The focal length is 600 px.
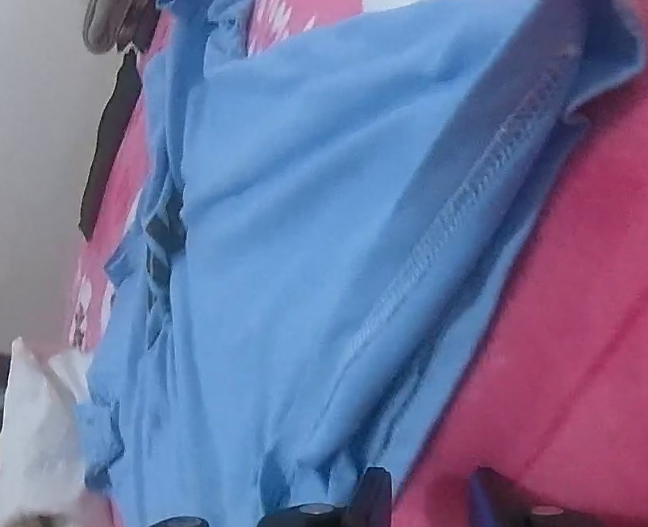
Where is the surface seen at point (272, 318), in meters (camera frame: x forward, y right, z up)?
(0.259, -0.022, -0.023)

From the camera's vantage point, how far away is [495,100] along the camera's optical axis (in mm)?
129

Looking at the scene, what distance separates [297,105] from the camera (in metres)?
0.245

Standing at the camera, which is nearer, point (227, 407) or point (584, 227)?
point (584, 227)

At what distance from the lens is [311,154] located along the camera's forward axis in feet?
0.781

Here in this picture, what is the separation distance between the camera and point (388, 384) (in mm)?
168

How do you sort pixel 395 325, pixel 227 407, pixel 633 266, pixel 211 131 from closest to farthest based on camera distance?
pixel 633 266 < pixel 395 325 < pixel 227 407 < pixel 211 131

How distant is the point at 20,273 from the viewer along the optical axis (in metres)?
1.998

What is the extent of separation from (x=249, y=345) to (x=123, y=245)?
336 mm

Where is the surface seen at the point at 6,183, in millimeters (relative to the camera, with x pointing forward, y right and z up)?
(1796, -1059, 293)

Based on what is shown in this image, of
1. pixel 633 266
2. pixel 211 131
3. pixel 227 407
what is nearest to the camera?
pixel 633 266

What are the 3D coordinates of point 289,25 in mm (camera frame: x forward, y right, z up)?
(312, -22, 130)

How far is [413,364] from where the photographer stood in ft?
0.541

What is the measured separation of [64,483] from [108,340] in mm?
163

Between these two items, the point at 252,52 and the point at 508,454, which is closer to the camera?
the point at 508,454

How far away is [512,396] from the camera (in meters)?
0.140

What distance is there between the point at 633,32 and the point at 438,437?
0.117m

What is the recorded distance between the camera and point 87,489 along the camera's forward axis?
1.861 ft

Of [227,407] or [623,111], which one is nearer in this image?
[623,111]

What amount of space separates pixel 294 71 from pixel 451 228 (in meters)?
0.139

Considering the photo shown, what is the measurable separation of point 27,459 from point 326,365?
22.14 inches

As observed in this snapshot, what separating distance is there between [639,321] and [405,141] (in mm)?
97

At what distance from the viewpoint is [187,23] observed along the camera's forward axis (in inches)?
16.02
